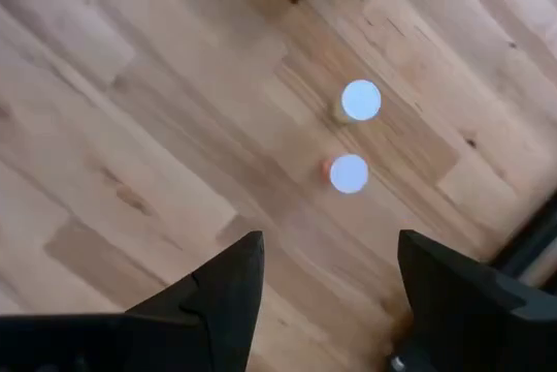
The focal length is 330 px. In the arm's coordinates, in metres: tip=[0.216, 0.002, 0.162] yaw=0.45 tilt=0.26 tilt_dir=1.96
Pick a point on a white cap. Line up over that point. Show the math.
White cap: pixel (350, 172)
Where the gripper would land: (314, 188)
Offset right in the image ≈ 0.020 m
Offset up in the image ≈ 0.017 m
Image right, in the arm's axes = (cos(yaw), sin(yaw)) = (cos(0.45), sin(0.45)) = (0.900, 0.435)
Image up, in the arm's axes = (-sin(yaw), cos(yaw)) = (-0.435, 0.900)
Move = offset right · image right + offset up · image up = 0.020 · (0.900, 0.435) + 0.017 · (-0.435, 0.900) = (0.011, 0.024) m
Goal = tip + move = (0.216, 0.002) + (0.011, 0.024) = (0.227, 0.026) m
Length of the move = √(0.011² + 0.024²) = 0.026 m
Lined up to begin with (within 0.02 m)? 0.026 ≥ 0.02, so no
